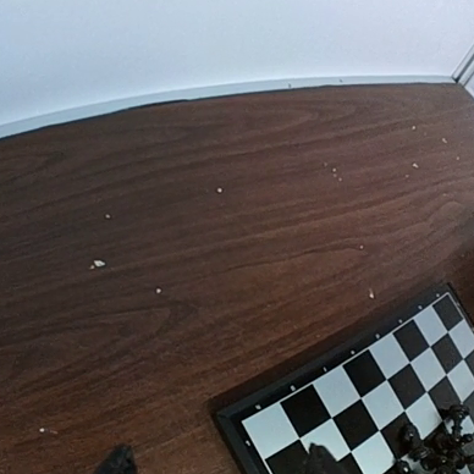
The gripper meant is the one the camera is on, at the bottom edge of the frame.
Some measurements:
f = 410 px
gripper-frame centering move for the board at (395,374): right 15cm, down 14cm
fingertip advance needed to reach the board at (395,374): 19cm
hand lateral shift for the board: right 15cm
